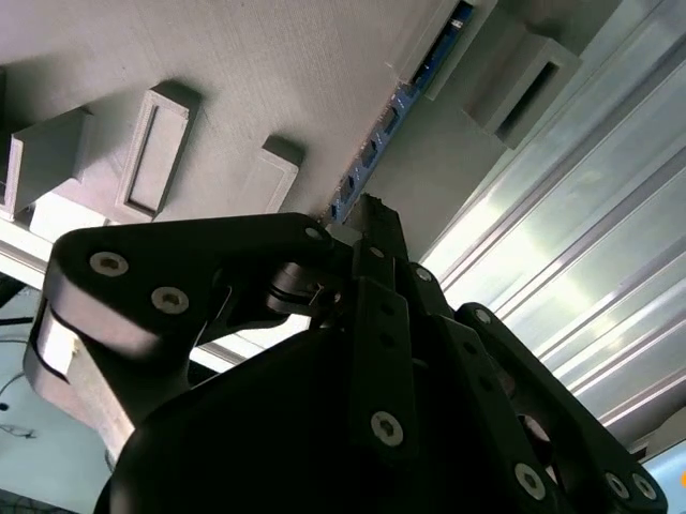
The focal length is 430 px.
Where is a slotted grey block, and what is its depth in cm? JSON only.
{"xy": [169, 106], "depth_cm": 16.2}
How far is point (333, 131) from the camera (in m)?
0.177
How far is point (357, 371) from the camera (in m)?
0.075
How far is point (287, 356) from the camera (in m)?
0.081
